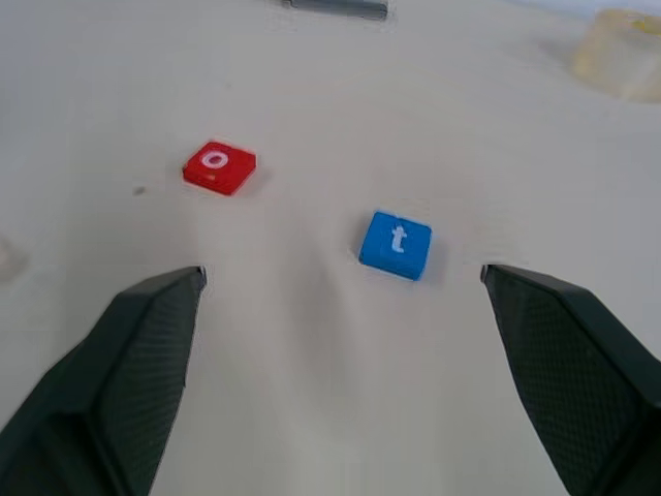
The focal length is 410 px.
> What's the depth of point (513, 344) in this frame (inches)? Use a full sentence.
Measured from the camera, point (513, 344) is 3.5 in away.
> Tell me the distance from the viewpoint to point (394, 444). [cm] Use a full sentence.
The distance from the camera to point (394, 444) is 14.3 cm.
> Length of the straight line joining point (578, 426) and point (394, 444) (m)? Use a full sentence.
Going straight from point (578, 426) to point (394, 444) covers 0.089 m.
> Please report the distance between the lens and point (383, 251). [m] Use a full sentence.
Point (383, 251) is at a depth of 0.198 m.
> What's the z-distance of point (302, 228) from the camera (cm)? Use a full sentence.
The estimated depth of point (302, 228) from the camera is 21.5 cm.
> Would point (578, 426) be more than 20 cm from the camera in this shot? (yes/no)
No.
